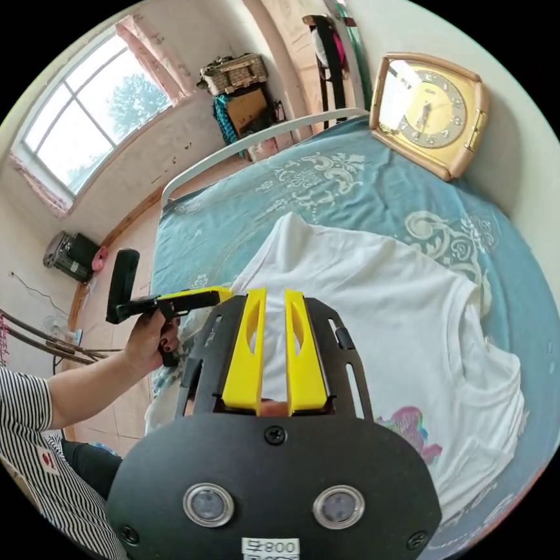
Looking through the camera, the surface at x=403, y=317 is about 246 millimetres away.
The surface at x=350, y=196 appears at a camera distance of 412 millimetres.
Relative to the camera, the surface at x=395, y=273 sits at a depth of 282 millimetres.
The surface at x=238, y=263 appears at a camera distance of 404 millimetres.
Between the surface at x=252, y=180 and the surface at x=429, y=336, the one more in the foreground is the surface at x=429, y=336.
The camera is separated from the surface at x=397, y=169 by 417 millimetres.
